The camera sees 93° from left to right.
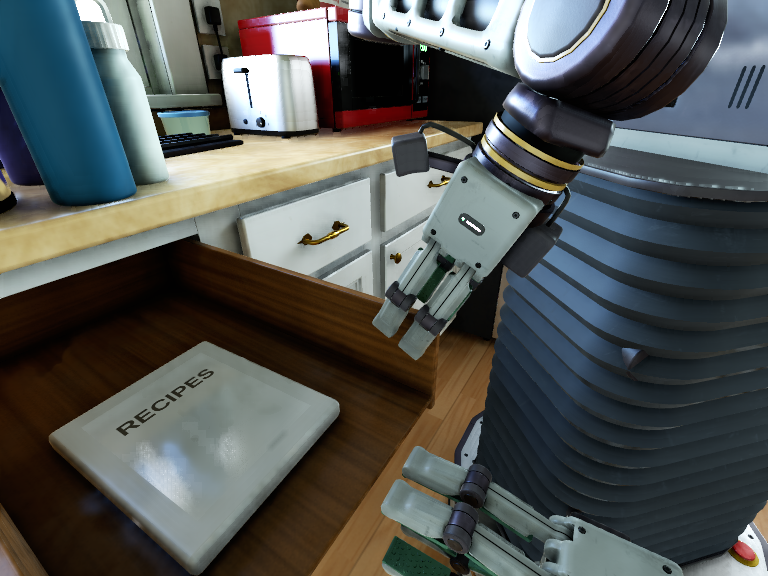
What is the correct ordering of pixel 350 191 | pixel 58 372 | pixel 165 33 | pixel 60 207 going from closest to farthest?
pixel 60 207
pixel 58 372
pixel 350 191
pixel 165 33

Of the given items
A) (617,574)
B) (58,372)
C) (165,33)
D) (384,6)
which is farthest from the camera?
(165,33)

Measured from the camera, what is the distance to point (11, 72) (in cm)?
32.5

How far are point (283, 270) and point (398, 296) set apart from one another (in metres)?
0.20

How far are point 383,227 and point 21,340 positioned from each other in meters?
0.68

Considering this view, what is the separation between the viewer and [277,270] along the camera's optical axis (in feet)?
1.42

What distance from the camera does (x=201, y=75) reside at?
1.03 meters

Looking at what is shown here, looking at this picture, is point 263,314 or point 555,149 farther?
point 263,314

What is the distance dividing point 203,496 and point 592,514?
1.722ft

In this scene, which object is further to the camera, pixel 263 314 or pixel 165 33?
pixel 165 33

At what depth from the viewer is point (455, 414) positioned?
4.275 ft

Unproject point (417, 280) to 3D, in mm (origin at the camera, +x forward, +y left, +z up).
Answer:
(277, -25, 6)

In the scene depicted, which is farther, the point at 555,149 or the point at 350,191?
the point at 350,191

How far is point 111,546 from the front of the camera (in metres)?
0.26

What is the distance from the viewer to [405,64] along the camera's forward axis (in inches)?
44.79

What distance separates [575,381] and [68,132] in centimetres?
62.2

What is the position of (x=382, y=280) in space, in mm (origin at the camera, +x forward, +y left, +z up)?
(995, 4, 20)

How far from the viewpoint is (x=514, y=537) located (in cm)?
67.8

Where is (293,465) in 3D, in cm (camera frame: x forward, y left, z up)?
(30.4, 7.5, -14.7)

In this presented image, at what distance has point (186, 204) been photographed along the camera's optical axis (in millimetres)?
454

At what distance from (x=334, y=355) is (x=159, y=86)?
1.02m

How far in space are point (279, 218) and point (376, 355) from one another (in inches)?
13.10

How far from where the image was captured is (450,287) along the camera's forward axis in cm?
26.7
